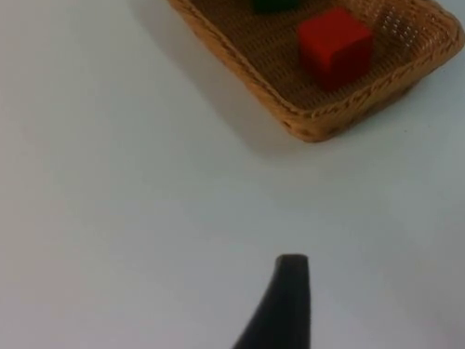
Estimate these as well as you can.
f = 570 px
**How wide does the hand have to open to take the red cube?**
The real-world width of the red cube is close to 2.8 inches.

